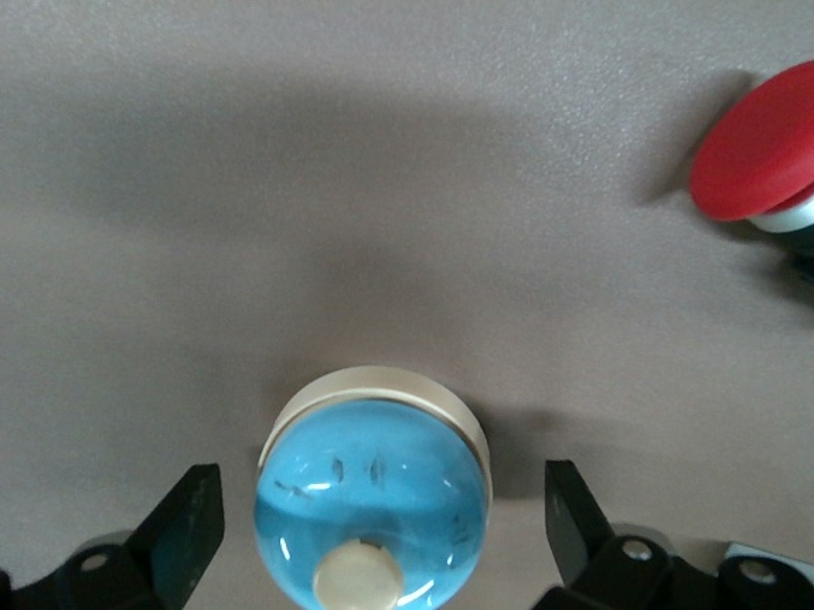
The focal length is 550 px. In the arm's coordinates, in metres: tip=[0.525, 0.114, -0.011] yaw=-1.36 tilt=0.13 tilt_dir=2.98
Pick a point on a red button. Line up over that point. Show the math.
Red button: pixel (779, 143)
Spot straight below the gripper: (383, 471)
Offset right in the picture ≈ 0.084 m
Offset up in the picture ≈ 0.096 m
Picture right, in the arm's axes = (cos(yaw), sin(yaw)) = (cos(-1.36), sin(-1.36)) = (0.209, -0.978)
Picture up, in the arm's axes = (-sin(yaw), cos(yaw)) = (0.978, 0.209)
Move = offset right × picture right + offset up × picture up = 0.084 × (0.209, -0.978) + 0.096 × (0.978, 0.209) = (0.111, -0.062) m
Target = tip + move = (0.525, 0.114) + (0.111, -0.062) = (0.636, 0.052) m
Distance to move = √(0.111² + (-0.062)²) = 0.127 m
Lined up before moving (within 0.02 m)? 0.127 ≥ 0.02, so no
